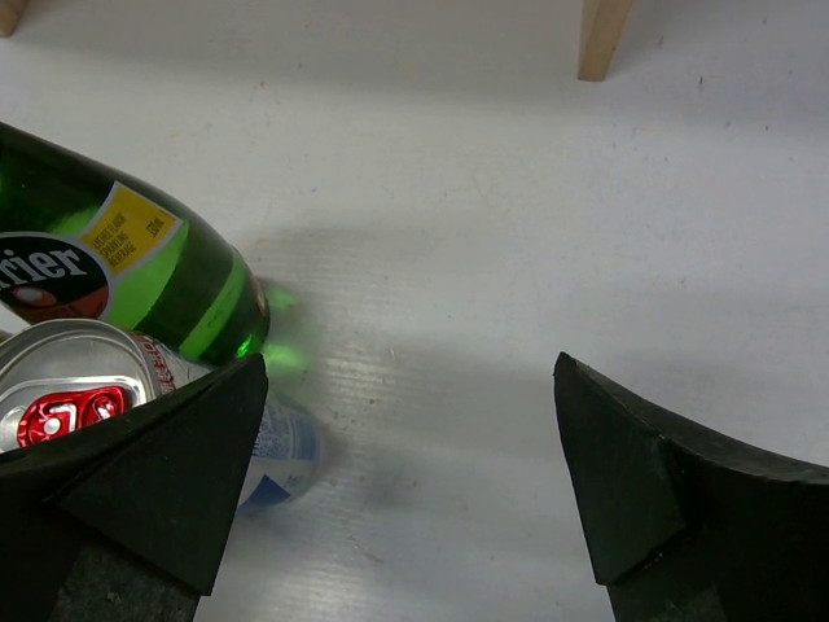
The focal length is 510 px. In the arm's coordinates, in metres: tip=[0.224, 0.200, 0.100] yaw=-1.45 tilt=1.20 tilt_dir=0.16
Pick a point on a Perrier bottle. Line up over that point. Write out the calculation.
Perrier bottle: pixel (96, 245)
Where the gripper would land: (435, 412)
Error right in the picture: about -0.089 m
Error up in the picture: about 0.034 m
Picture right, in the arm's axes = (cos(yaw), sin(yaw)) = (cos(-1.45), sin(-1.45)) = (0.121, -0.993)
Picture up, in the arm's axes = (-sin(yaw), cos(yaw)) = (0.993, 0.121)
Move = error right * picture right + error up * picture up = -0.089 * (0.121, -0.993) + 0.034 * (0.993, 0.121) = (0.023, 0.092) m
Target = tip + move = (0.224, 0.200) + (0.023, 0.092) = (0.247, 0.292) m
Length of the move = sqrt(0.023^2 + 0.092^2) = 0.095 m
Lined up to begin with (within 0.02 m)? 0.095 >= 0.02, so no
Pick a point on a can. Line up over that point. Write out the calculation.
Can: pixel (73, 375)
Where the gripper would land: (435, 412)
Error right in the picture: about -0.073 m
Error up in the picture: about -0.007 m (measured in the arm's xy plane; from this camera angle, the point appears above the landing spot)
Picture right, in the arm's axes = (cos(yaw), sin(yaw)) = (cos(-1.45), sin(-1.45)) = (0.121, -0.993)
Picture up, in the arm's axes = (-sin(yaw), cos(yaw)) = (0.993, 0.121)
Move = error right * picture right + error up * picture up = -0.073 * (0.121, -0.993) + (-0.007) * (0.993, 0.121) = (-0.016, 0.072) m
Target = tip + move = (0.224, 0.200) + (-0.016, 0.072) = (0.208, 0.272) m
Length of the move = sqrt((-0.016)^2 + 0.072^2) = 0.074 m
Lined up to begin with (within 0.02 m)? 0.074 >= 0.02, so no
